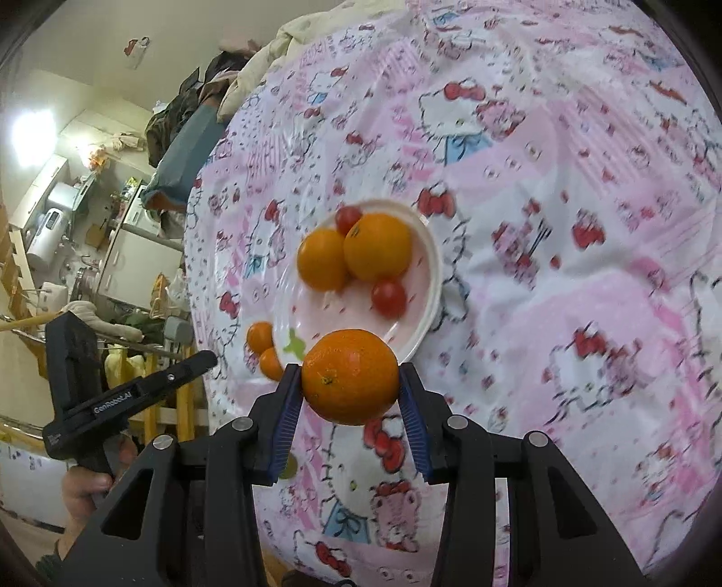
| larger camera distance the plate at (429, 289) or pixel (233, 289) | pixel (233, 289) |
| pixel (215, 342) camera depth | 15.1 inches |
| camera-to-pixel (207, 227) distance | 20.2 inches |
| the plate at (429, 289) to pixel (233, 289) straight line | 12.3 inches |
